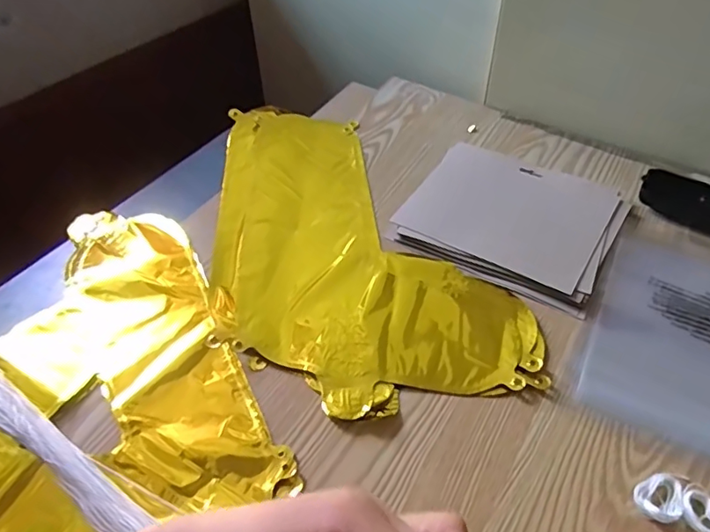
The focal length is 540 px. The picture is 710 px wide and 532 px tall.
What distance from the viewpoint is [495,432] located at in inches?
16.34

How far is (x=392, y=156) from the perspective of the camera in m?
0.67

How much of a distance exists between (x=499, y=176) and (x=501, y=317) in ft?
0.65

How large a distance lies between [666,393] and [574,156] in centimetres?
33.4

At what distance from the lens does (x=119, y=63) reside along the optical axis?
3.209 ft

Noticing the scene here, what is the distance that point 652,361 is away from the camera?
45.9cm

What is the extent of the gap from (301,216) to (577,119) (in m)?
0.40

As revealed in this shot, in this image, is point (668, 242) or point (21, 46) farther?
point (21, 46)

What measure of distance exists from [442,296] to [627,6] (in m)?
0.43

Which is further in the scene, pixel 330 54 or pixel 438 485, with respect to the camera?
pixel 330 54

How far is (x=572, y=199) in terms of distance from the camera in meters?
0.59

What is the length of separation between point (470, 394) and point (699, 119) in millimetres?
484

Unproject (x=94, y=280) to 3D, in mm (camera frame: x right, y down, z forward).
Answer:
(-258, 14, 536)

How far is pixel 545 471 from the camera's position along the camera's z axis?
0.39 m

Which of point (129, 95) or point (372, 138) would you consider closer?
point (372, 138)

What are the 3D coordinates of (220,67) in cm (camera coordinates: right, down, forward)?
(-31.5, -46.5, 128.0)

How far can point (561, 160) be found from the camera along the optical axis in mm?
666

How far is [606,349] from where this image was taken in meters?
0.47

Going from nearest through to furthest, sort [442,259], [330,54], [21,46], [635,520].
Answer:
[635,520] → [442,259] → [21,46] → [330,54]

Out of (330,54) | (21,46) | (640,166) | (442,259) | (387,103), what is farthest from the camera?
(330,54)

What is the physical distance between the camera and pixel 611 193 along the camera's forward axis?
59.8cm

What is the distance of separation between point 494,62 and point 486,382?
44.9 cm

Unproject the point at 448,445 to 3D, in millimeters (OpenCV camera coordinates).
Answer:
(71, 137, 409)
